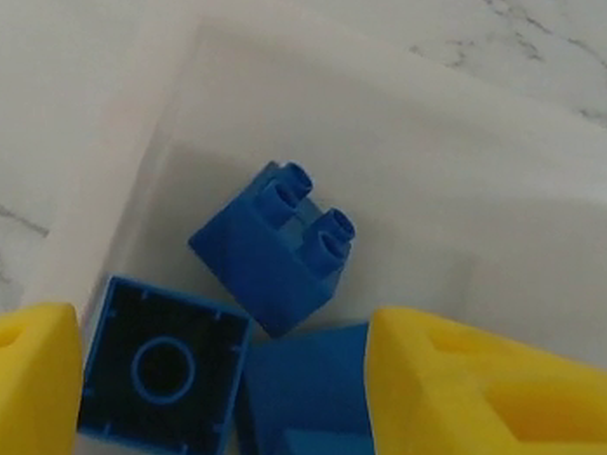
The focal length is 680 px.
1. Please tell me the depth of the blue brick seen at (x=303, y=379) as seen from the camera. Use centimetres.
The camera is 15.0 centimetres from the blue brick seen at (x=303, y=379).
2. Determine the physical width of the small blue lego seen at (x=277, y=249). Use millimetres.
About 33 millimetres, judging by the image.
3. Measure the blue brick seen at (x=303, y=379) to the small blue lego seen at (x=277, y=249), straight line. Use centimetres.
I'd say 3.1 centimetres.
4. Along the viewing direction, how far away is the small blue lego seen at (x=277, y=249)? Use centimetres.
16.7 centimetres.
